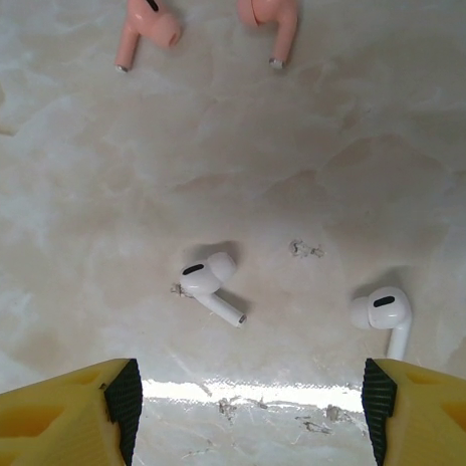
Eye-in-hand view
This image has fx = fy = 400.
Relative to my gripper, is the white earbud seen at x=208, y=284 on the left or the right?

Left.

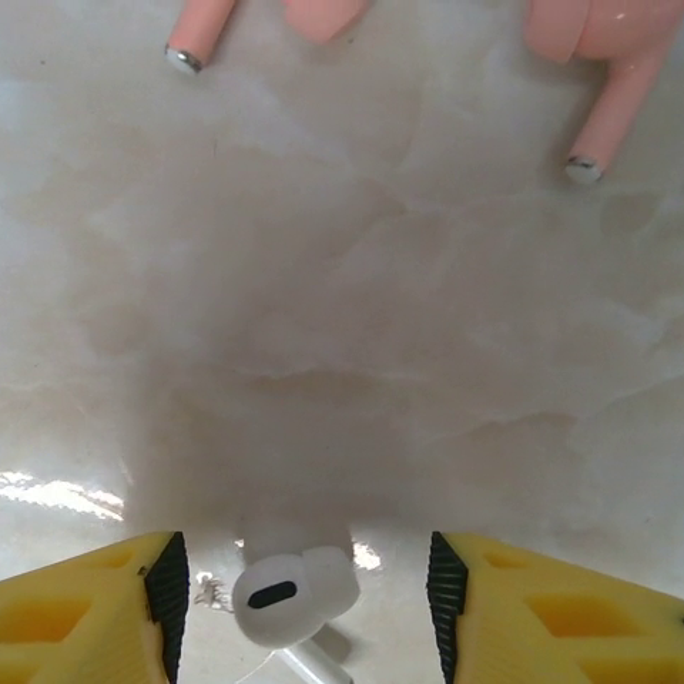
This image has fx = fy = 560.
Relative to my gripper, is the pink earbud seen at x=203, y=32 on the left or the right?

Left.

